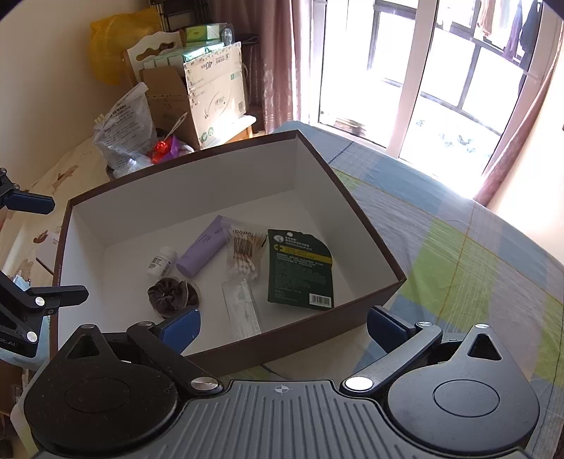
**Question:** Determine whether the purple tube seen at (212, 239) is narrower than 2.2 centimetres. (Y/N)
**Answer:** N

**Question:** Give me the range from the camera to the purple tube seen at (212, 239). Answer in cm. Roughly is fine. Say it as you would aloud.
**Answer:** Thirty-six centimetres

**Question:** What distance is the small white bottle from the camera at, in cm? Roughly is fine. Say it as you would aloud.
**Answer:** Thirty-three centimetres

